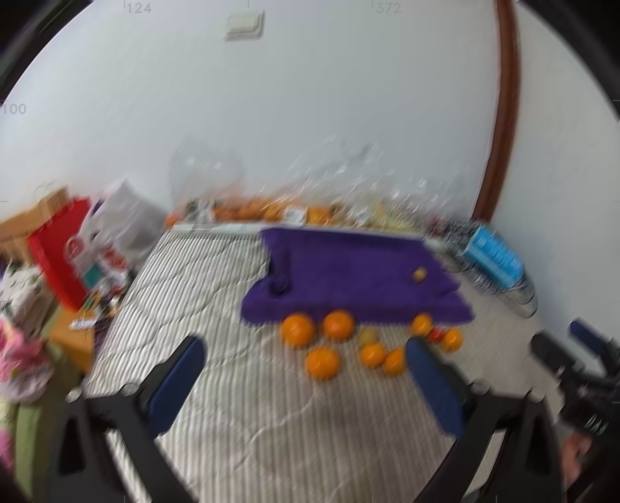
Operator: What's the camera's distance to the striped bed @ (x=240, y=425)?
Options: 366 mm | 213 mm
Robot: 213 mm
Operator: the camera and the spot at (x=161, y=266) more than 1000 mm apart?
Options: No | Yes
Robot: No
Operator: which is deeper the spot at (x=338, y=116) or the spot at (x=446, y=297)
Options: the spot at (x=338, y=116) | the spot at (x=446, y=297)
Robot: the spot at (x=338, y=116)
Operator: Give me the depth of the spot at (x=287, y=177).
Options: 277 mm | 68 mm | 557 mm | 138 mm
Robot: 557 mm
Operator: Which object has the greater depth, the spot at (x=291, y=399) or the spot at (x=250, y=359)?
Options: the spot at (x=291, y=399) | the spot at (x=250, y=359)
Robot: the spot at (x=250, y=359)
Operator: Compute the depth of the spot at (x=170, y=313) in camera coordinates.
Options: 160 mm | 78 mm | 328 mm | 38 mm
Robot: 328 mm
